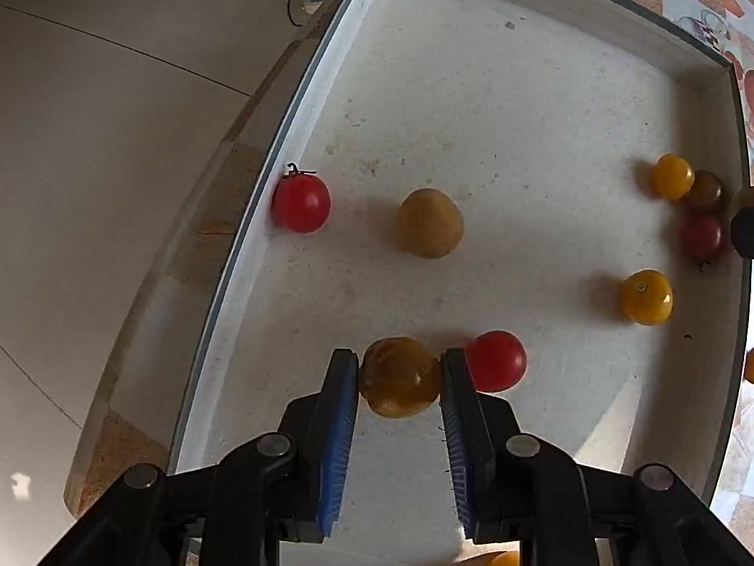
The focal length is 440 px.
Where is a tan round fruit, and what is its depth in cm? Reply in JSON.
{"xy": [429, 216], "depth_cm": 15.4}
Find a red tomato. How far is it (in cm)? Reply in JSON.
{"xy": [496, 355], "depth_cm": 14.8}
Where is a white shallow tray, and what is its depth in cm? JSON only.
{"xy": [488, 78], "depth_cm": 19.7}
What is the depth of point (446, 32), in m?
0.202
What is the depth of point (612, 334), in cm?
17.3
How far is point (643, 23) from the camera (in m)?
0.193
